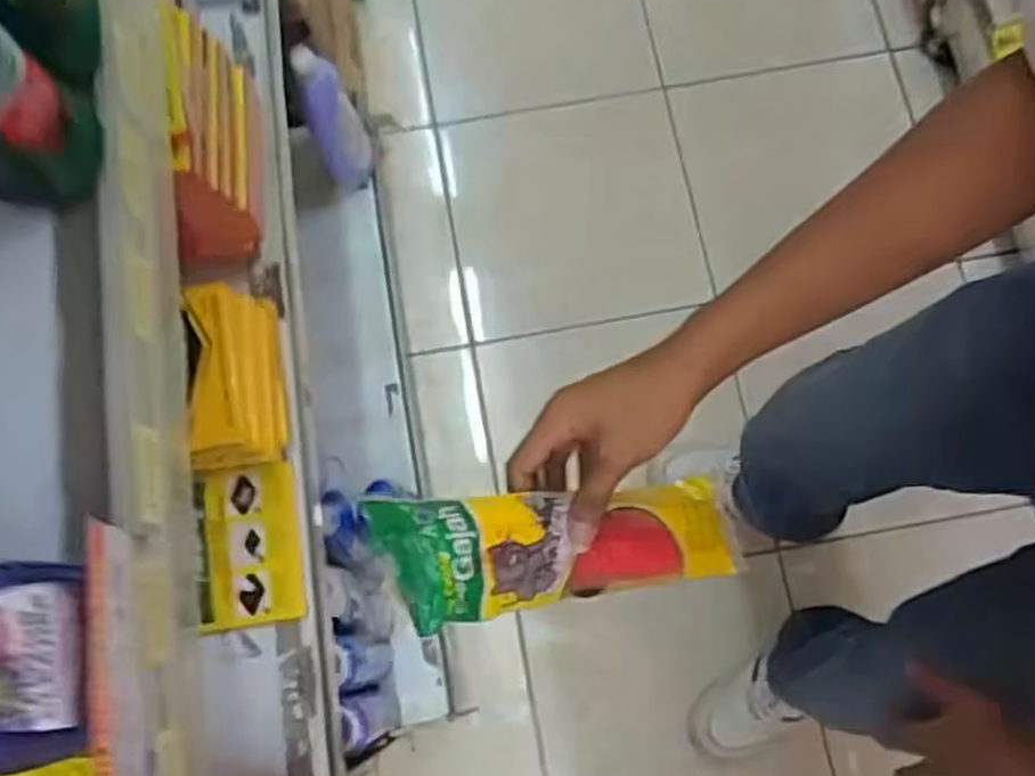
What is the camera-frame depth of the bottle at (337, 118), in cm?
120.0
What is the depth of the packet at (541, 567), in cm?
54.7
